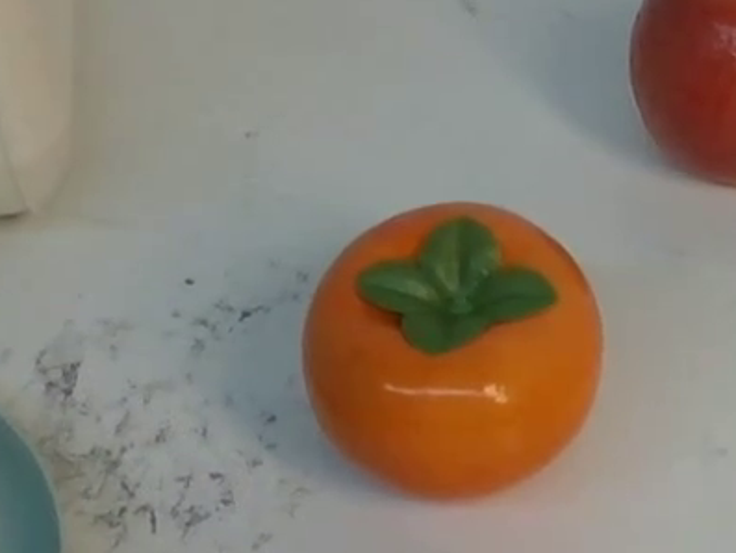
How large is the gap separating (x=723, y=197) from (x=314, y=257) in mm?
144

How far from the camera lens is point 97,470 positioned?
50.2 cm

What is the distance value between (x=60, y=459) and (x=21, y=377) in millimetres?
38

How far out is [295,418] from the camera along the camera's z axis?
0.513m

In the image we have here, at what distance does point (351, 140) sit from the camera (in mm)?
615

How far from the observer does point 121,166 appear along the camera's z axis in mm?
609

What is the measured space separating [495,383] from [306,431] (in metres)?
0.083

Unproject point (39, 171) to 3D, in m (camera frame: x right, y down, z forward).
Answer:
(-0.103, -0.033, 0.560)

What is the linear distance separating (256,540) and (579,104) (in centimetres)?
23.0

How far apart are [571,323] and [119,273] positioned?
0.173 m

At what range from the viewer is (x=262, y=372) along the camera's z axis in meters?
0.529

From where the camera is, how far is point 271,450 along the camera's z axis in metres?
0.505

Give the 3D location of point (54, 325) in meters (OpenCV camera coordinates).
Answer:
(-0.098, 0.016, 0.549)

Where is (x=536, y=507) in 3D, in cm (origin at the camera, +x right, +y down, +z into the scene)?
(4.8, 6.7, 48.1)

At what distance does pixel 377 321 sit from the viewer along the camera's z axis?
0.462 metres

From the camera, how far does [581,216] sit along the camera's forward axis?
57.8cm

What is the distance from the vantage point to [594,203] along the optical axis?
583 millimetres
